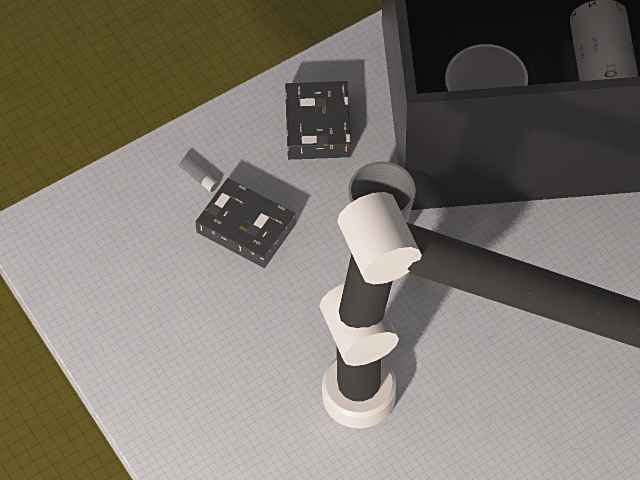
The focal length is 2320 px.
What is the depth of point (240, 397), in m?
2.497
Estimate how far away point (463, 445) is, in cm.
246.5
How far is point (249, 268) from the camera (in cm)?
257.6
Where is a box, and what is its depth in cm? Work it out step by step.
Location: (317, 120)
Edges: (316, 82), (319, 158)
Apparent size = √((319 - 316)² + (158 - 82)²) = 76 px
Physical size ≈ 9.1 cm
Depth = focal length · physical size / apparent size = 2320 · 9.1 / 76 = 277.8 cm
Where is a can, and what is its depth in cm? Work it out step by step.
Location: (602, 41)
Edges: (574, 44), (630, 35)
Apparent size = √((630 - 574)² + (44 - 35)²) = 57 px
Physical size ≈ 6.4 cm
Depth = focal length · physical size / apparent size = 2320 · 6.4 / 57 = 260.5 cm
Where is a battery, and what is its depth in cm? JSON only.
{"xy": [198, 174], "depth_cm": 262.2}
